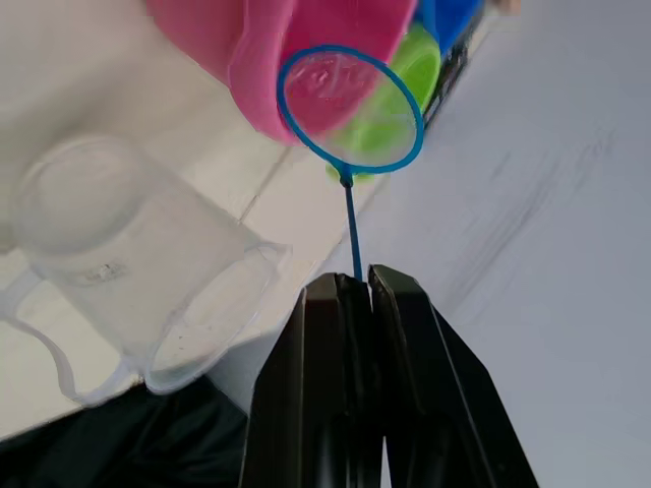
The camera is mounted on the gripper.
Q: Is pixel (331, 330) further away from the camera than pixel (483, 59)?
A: Nope
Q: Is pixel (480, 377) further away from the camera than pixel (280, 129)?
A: Nope
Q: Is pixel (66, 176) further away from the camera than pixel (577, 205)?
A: Nope
